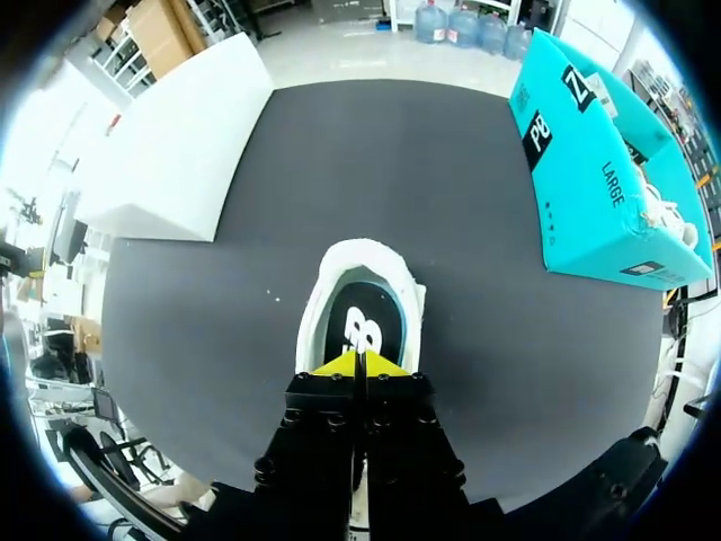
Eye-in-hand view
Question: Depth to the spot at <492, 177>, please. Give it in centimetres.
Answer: 24.2

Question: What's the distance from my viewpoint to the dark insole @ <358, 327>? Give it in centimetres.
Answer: 15.0

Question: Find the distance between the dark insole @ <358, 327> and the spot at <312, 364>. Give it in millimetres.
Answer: 38

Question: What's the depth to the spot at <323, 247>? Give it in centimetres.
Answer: 24.8

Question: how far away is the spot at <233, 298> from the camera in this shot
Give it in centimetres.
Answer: 25.0

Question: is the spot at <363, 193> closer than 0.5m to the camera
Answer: yep

